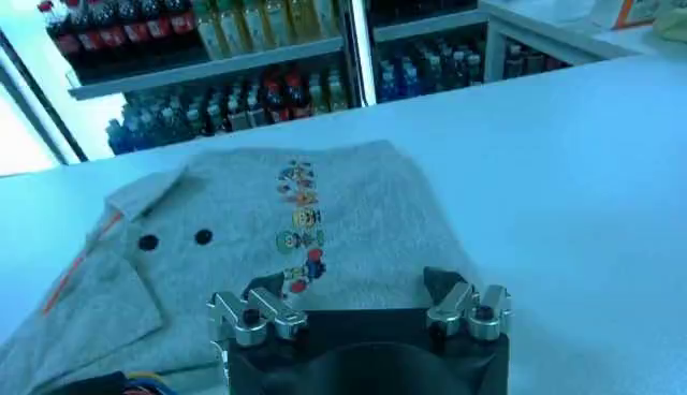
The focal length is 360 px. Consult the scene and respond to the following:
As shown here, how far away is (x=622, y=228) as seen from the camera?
23.1cm
